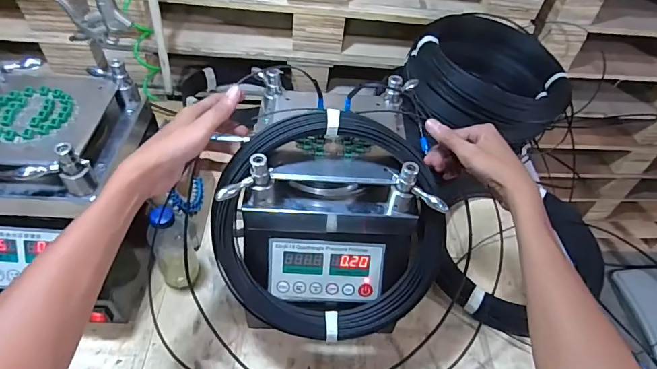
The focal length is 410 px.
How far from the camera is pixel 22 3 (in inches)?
38.07

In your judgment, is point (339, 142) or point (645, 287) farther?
point (645, 287)

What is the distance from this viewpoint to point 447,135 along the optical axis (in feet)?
1.648

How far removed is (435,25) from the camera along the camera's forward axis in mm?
842

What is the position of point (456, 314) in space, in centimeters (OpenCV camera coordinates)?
(21.1, 21.5, 68.3)

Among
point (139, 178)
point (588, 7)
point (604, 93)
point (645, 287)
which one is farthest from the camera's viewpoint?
point (645, 287)

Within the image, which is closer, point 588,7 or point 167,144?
point 167,144

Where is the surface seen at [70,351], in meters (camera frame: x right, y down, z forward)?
(-0.206, 0.133, 0.329)

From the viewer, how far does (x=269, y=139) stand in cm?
48.6

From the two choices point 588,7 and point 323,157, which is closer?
point 323,157

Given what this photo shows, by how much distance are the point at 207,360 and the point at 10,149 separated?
0.381 meters

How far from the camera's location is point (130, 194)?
398mm

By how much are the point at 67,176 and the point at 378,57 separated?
0.783 meters

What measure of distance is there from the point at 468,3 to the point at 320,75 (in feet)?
1.316

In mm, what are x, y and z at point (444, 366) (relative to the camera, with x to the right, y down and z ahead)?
(176, 276, 624)

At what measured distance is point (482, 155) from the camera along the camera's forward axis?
1.598 feet

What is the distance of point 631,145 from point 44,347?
1566 millimetres

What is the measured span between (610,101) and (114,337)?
1371 mm

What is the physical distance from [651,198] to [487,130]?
4.962 feet

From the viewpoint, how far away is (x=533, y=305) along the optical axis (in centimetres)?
40.0

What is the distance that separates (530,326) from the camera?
1.313 feet

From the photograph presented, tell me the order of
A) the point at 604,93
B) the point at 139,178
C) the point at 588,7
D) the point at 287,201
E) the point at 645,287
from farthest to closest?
the point at 645,287 > the point at 604,93 > the point at 588,7 > the point at 287,201 > the point at 139,178

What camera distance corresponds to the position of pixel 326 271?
0.553 meters
